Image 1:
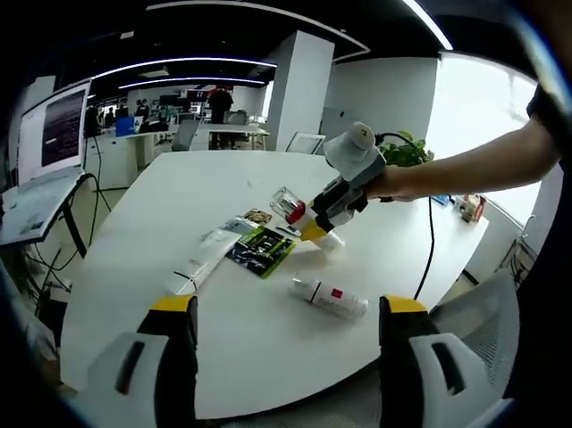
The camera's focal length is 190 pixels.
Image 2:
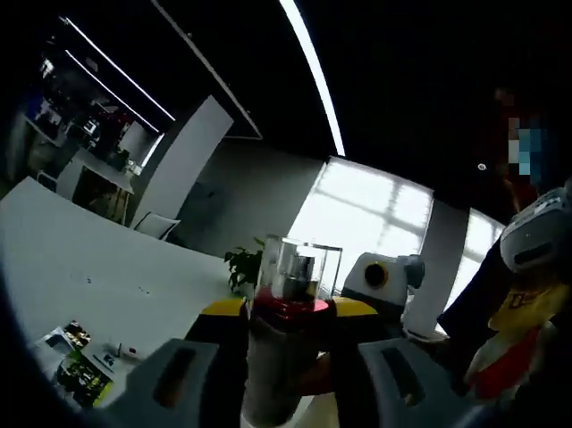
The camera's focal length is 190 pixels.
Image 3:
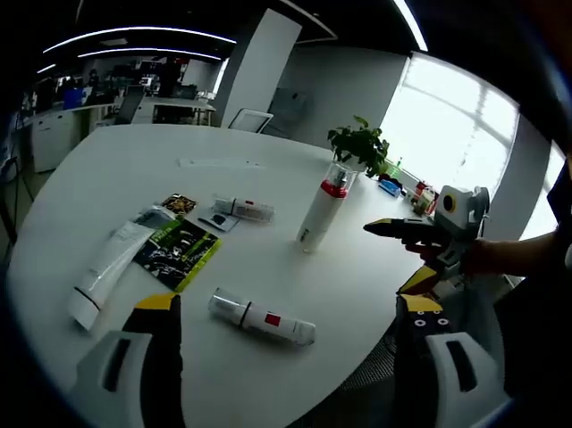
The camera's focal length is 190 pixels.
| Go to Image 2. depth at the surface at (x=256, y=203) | 3046 mm. |
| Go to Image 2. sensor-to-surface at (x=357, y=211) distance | 2523 mm. |
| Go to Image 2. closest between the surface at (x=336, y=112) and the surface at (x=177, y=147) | The surface at (x=336, y=112). |
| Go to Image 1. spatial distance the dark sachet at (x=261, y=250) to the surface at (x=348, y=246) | 198 mm. |
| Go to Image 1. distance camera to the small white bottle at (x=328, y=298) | 247 mm. |
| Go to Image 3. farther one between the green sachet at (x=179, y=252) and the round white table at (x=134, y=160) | The round white table. |
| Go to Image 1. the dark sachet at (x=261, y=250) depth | 350 mm. |
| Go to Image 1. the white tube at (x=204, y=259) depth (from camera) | 274 mm. |
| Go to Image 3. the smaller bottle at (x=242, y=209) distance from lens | 348 mm. |
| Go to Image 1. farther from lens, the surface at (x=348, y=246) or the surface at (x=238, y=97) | The surface at (x=238, y=97). |
